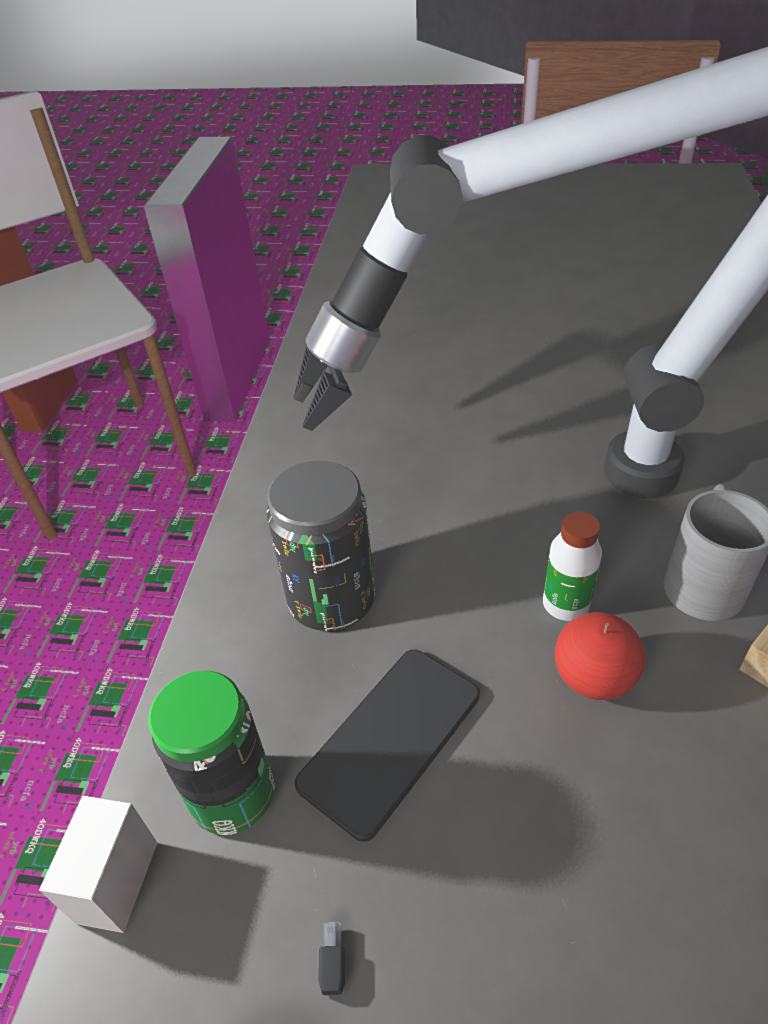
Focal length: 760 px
**Next, the distance between the jar at pixel 322,544 and the mug at pixel 710,566. Tell me briefly.**
Estimated: 32.4 cm.

**Is the jar at pixel 322,544 out past 99 cm from the camera?**
no

**Range to the mug at pixel 710,566? Tell me briefly.**
64.0 cm.

**please estimate depth for pixel 408,689
Tell me briefly.**
Estimated at 64.2 cm.

**farther from camera: pixel 598,184 than the phone at pixel 386,744?**
yes

